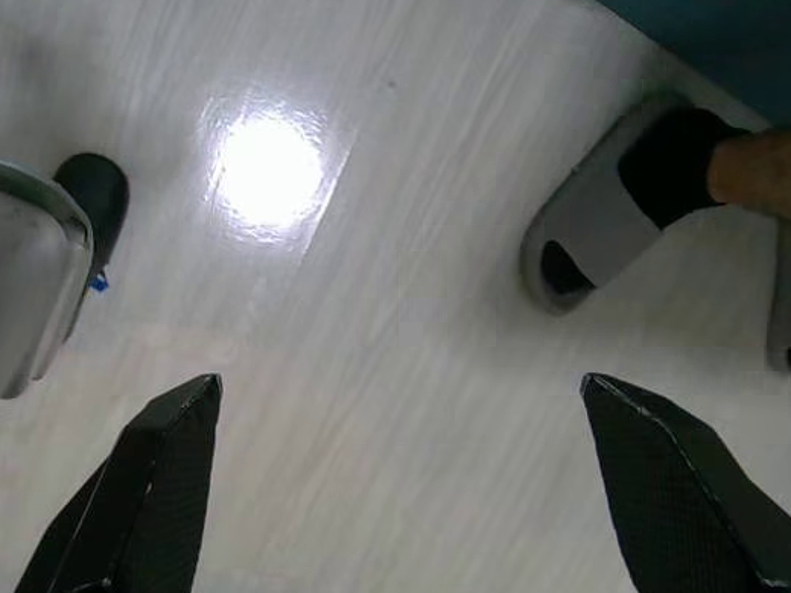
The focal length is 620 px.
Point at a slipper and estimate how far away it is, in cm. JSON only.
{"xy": [590, 230], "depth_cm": 60.5}
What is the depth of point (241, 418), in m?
0.627
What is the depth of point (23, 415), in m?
0.576
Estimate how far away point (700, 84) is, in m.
0.629
